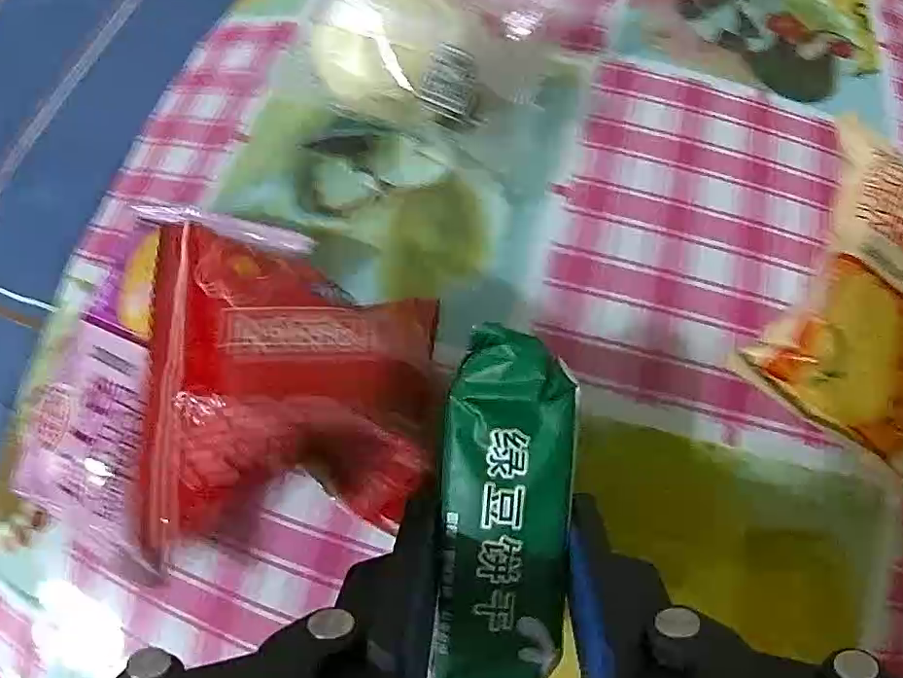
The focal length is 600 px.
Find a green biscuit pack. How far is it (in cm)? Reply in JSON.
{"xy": [510, 412], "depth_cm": 10.5}
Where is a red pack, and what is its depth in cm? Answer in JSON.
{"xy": [267, 377], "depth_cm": 11.6}
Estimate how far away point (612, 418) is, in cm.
15.8
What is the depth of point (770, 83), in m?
0.192
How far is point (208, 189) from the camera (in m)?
0.188
